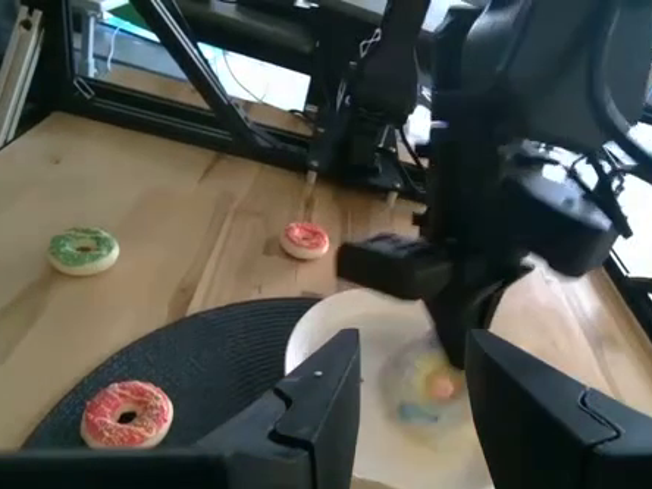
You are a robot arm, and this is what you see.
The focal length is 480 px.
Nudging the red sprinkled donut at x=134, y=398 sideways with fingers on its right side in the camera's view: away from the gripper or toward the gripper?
away from the gripper
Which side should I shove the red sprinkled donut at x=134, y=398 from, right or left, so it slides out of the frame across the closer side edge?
right
